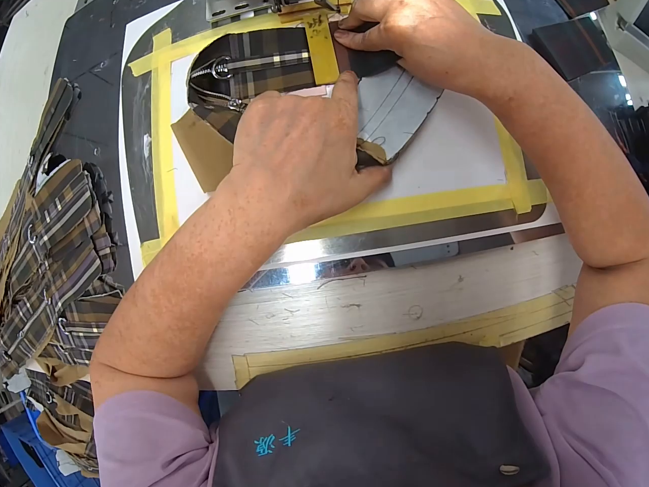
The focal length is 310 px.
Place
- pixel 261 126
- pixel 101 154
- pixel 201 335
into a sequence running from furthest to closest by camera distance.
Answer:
pixel 101 154 → pixel 201 335 → pixel 261 126

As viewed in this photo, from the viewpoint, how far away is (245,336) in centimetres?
29.3

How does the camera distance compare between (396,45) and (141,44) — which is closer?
(396,45)

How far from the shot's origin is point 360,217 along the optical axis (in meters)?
0.258

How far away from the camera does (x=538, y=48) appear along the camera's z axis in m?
0.235

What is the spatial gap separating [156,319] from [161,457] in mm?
106

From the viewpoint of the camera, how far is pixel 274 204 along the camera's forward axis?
0.634 feet

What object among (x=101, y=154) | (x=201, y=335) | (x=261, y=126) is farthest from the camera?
(x=101, y=154)

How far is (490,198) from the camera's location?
0.253m

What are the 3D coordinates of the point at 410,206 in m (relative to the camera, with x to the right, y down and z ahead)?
(0.073, -0.031, 0.257)

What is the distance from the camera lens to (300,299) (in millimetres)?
288

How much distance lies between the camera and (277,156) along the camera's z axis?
0.628 feet

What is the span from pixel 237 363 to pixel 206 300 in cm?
11.9

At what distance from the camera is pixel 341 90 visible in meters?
0.208

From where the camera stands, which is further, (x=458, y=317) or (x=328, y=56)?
(x=458, y=317)

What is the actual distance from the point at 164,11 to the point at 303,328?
1.270 feet

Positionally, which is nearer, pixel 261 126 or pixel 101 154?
pixel 261 126

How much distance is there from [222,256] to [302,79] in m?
0.172

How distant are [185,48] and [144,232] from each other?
0.643 feet

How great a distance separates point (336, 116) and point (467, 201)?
0.142 meters

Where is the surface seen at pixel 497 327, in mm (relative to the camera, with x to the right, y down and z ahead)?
(182, 89, 282)

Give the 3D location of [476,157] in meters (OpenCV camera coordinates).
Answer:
(0.139, -0.078, 0.252)

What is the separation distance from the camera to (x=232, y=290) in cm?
21.3
